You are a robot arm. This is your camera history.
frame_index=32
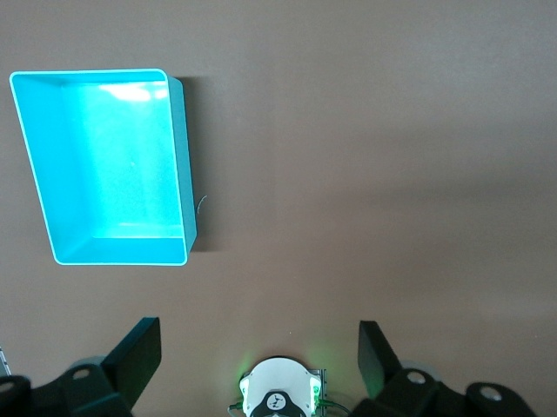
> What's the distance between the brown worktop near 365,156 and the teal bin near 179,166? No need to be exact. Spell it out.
Thirty-four centimetres.
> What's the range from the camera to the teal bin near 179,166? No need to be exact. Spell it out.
Fifty-eight centimetres.
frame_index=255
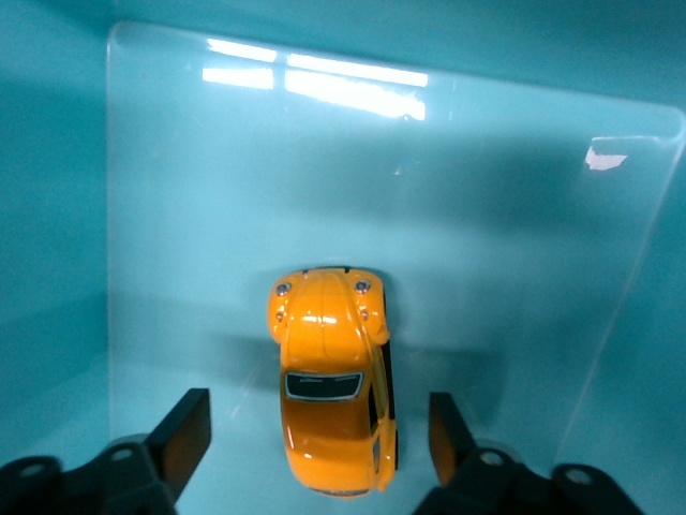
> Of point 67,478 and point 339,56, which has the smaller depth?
Point 67,478.
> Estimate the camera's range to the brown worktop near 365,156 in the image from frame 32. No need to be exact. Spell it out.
Sixty-three centimetres.
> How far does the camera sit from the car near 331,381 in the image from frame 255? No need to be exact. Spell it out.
Sixteen centimetres.
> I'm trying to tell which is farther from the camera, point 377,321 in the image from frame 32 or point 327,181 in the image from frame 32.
Point 377,321 in the image from frame 32.
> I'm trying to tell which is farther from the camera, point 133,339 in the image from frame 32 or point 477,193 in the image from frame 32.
Point 477,193 in the image from frame 32.
